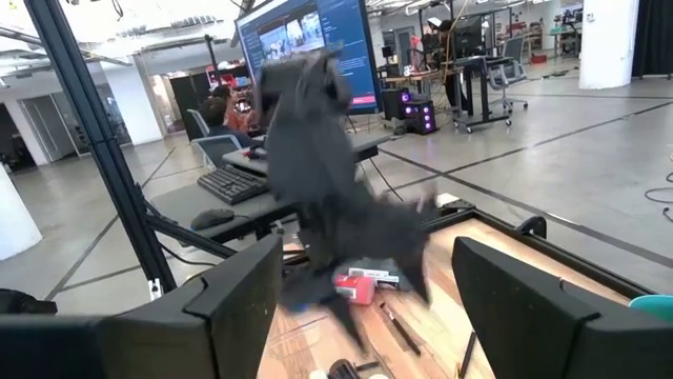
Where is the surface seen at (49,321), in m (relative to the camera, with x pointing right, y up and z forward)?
(-0.030, -0.014, 0.036)

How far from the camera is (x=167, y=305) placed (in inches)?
2.44

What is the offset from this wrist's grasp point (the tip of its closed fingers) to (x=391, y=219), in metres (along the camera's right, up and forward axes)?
(0.031, -0.003, 0.150)

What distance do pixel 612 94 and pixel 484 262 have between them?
21.820ft

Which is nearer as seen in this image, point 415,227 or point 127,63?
point 415,227

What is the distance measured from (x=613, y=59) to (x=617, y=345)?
6.54 metres

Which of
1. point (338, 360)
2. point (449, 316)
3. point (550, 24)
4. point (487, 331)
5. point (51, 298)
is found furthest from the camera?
point (550, 24)

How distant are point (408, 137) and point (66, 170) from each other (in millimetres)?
5338

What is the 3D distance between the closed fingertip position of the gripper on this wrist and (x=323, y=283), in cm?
20.1

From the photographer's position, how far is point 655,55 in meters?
4.88

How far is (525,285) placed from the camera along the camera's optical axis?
7.2 centimetres

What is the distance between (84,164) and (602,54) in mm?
8007

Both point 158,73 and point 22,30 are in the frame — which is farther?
point 158,73

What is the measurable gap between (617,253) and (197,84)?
501.6 cm

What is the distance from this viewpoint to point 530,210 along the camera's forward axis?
2.52m

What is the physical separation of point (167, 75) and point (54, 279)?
120.91 inches

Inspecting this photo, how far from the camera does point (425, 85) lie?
5.10 meters

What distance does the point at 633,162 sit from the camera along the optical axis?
2.92 metres

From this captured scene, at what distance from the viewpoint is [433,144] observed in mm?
4454

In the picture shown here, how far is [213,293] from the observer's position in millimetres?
67

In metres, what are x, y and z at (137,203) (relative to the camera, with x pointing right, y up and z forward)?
(-0.359, -0.023, 0.613)

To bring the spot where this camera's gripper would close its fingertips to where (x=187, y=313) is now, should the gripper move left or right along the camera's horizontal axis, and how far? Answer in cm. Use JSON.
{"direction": "left", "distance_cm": 3.7}

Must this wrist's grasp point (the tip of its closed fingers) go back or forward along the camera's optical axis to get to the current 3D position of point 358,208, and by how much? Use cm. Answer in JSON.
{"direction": "forward", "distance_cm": 15.0}

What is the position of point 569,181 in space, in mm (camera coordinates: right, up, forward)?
(1933, 78, 2819)

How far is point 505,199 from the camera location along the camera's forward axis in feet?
9.04

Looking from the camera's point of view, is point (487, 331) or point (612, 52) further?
point (612, 52)

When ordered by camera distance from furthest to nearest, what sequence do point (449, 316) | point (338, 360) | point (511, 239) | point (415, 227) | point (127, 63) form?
point (127, 63) → point (511, 239) → point (449, 316) → point (338, 360) → point (415, 227)
